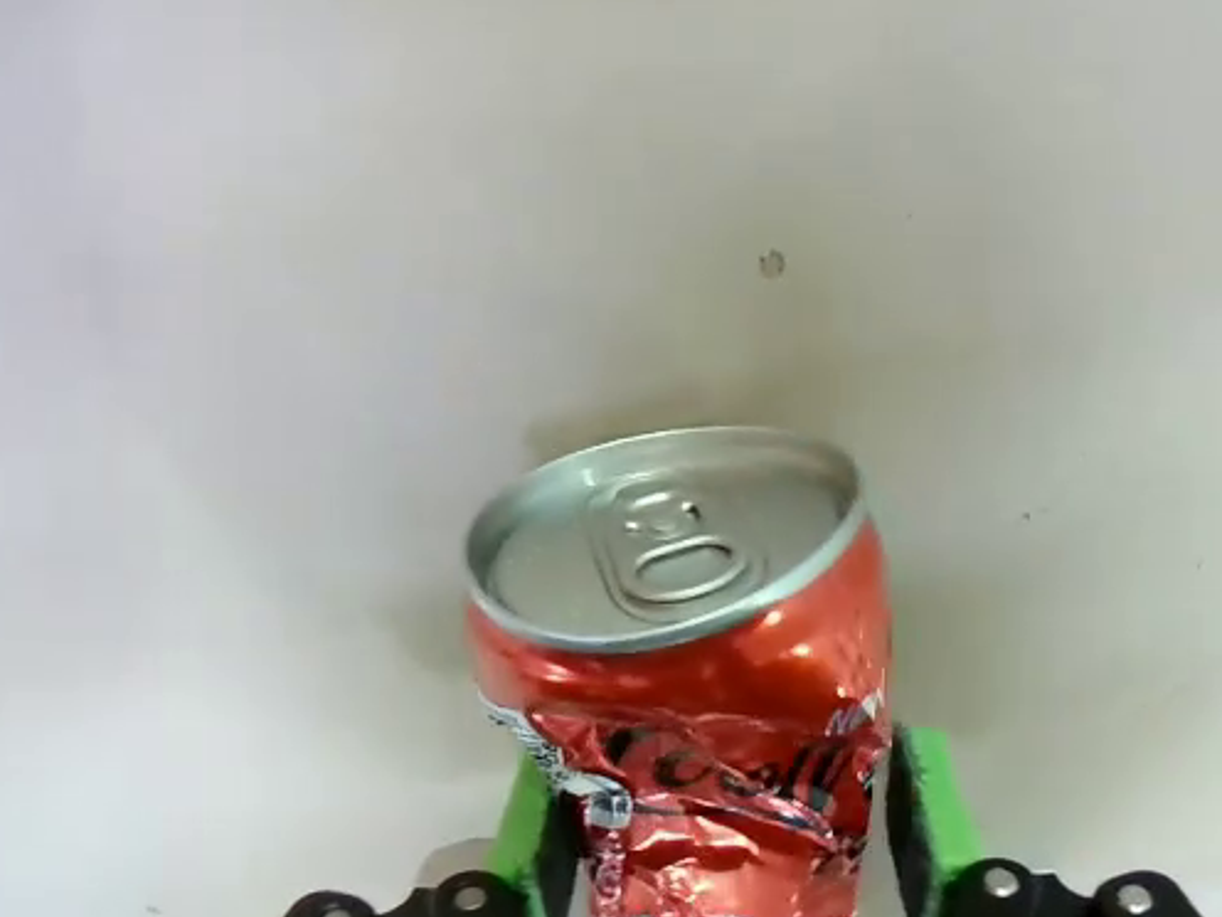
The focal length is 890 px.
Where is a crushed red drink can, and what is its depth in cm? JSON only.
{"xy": [678, 610], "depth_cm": 10.3}
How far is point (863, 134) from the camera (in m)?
0.115
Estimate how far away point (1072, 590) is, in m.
0.156
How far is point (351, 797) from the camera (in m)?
0.161
